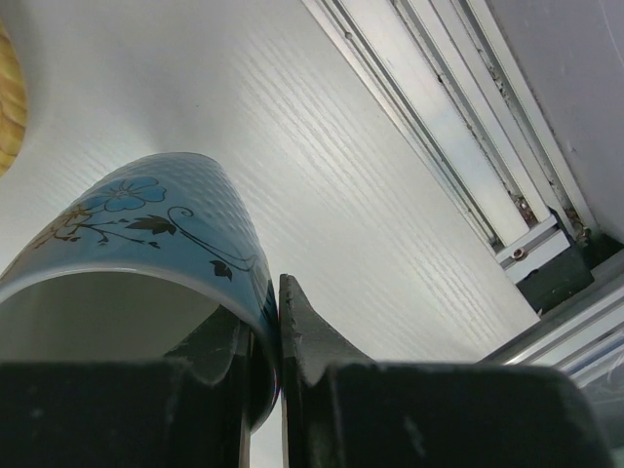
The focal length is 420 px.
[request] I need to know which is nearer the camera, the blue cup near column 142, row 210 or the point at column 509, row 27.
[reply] blue cup near column 142, row 210
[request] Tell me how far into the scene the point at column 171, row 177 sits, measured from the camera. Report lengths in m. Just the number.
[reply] 0.133
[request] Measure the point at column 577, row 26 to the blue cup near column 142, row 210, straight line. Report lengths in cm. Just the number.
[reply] 23.4
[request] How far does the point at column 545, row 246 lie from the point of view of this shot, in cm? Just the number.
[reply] 35.1
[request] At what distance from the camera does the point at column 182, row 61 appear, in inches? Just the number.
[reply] 8.2
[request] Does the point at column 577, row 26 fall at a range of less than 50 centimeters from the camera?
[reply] Yes.
